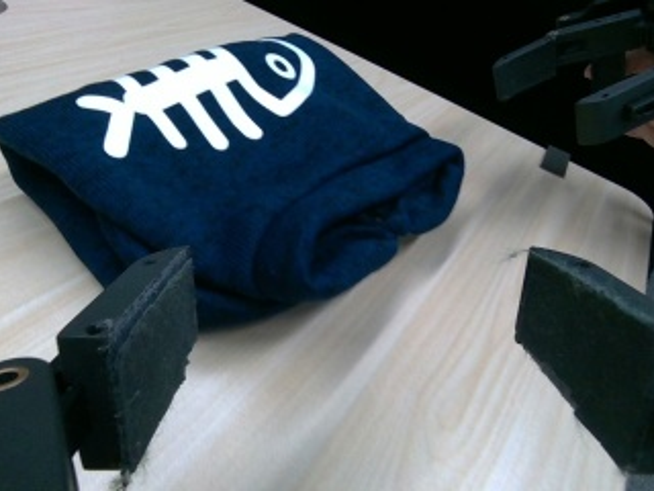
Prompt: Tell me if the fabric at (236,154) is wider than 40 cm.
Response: no

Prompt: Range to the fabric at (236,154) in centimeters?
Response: about 21.8 cm

